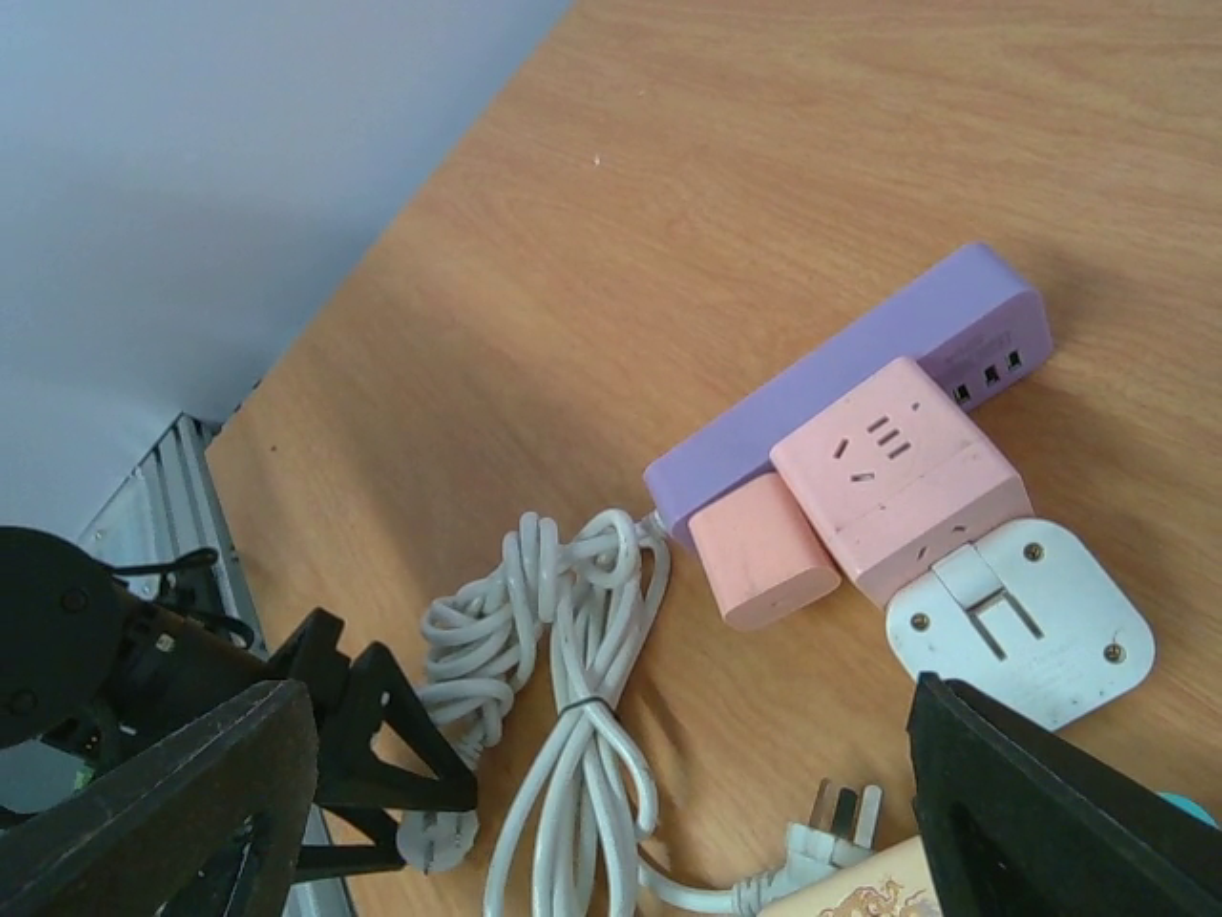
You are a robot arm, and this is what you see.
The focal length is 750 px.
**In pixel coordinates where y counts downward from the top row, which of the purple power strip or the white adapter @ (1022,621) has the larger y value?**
the white adapter

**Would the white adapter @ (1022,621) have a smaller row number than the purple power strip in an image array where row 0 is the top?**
no

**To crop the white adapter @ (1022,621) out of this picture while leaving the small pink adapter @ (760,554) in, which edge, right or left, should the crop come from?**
right

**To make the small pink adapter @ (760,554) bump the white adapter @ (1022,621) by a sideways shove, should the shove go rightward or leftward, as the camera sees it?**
rightward

